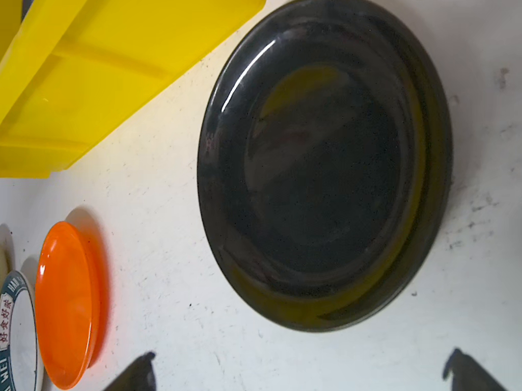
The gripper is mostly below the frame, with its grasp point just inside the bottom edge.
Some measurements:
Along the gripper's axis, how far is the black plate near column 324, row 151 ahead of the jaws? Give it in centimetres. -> Something like 10.2 cm.
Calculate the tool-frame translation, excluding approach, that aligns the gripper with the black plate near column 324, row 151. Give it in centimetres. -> It's 1.0 cm to the right and 2.0 cm up.
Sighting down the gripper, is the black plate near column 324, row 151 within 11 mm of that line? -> No
